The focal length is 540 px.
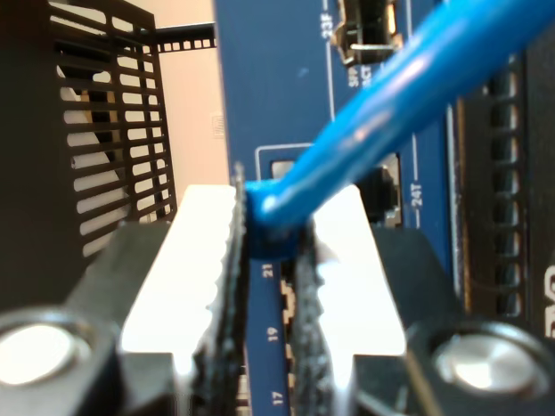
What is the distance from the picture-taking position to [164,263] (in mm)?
82

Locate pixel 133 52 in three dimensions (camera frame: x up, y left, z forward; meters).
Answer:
(0.136, 0.125, 0.476)

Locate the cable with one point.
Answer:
(396, 110)

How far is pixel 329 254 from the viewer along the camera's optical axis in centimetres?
8.4

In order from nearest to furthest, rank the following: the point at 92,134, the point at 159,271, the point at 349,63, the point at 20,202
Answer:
the point at 159,271
the point at 349,63
the point at 20,202
the point at 92,134

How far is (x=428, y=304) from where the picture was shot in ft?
0.239

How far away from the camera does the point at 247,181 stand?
11.0cm

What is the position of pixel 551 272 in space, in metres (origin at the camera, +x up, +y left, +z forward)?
(-0.011, -0.048, 0.095)

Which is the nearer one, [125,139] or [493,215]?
[493,215]

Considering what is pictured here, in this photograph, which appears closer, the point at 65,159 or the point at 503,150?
the point at 503,150

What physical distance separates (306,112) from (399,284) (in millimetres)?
44

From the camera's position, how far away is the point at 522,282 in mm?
96

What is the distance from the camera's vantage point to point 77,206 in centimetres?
34.8

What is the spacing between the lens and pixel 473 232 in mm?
97

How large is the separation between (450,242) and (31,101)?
0.901 feet

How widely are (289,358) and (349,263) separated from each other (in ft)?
0.141

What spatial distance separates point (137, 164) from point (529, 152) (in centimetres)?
39.2

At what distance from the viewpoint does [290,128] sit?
108mm
